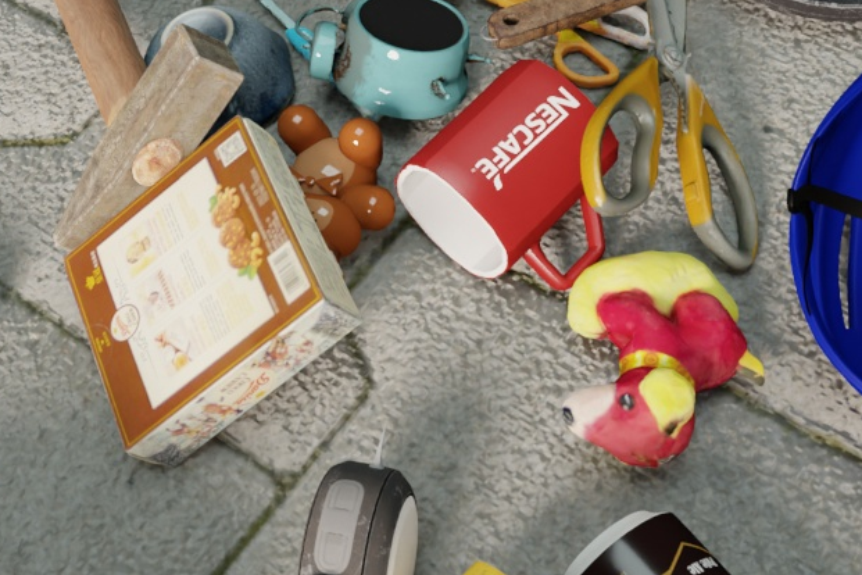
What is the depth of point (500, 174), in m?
0.692
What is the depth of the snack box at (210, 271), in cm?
71.6
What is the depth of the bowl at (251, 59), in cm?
84.6
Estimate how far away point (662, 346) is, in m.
0.636
